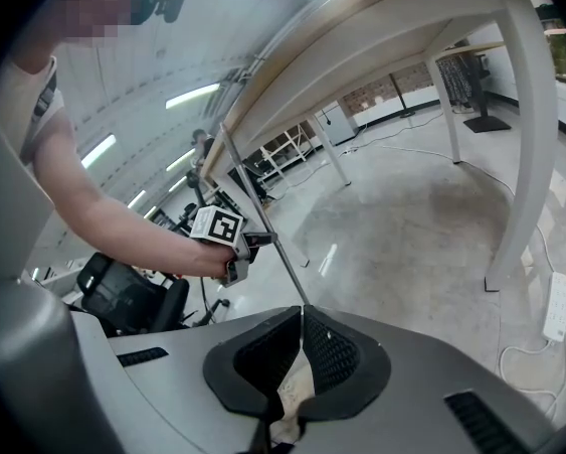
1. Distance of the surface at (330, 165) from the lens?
Estimated at 2.00 m.
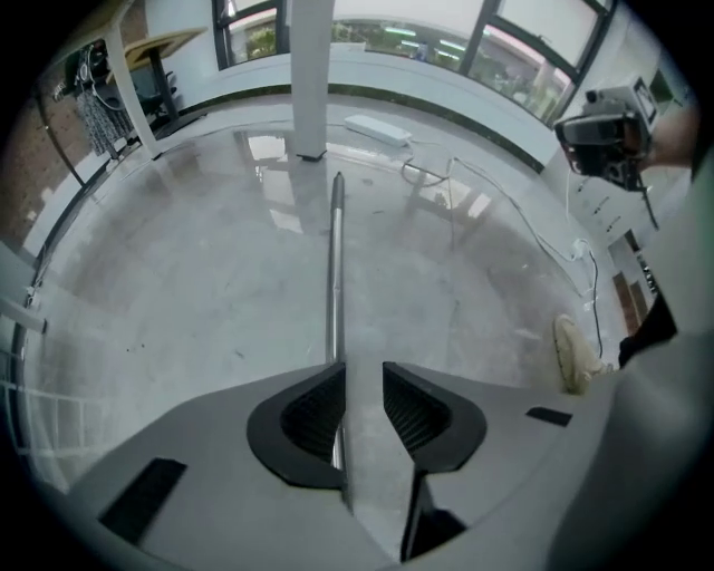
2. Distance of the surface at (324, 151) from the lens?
Estimated at 0.31 m.
